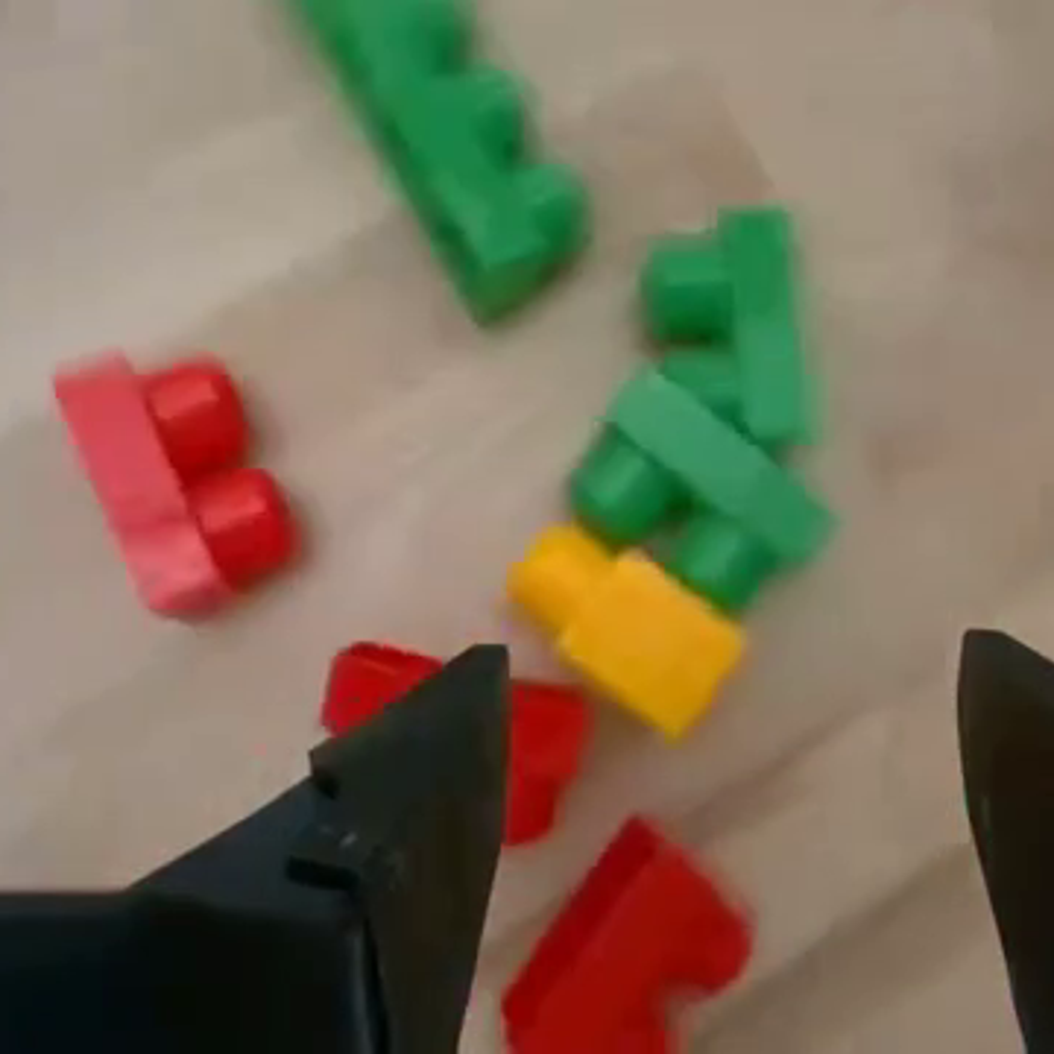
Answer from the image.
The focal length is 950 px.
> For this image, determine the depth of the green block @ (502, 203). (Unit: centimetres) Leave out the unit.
26
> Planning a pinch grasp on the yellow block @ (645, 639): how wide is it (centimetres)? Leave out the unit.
3
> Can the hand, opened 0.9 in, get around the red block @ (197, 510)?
Nope
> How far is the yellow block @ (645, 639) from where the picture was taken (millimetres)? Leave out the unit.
246
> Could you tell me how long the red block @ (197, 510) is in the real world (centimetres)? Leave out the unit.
6
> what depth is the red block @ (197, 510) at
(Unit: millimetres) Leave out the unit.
243
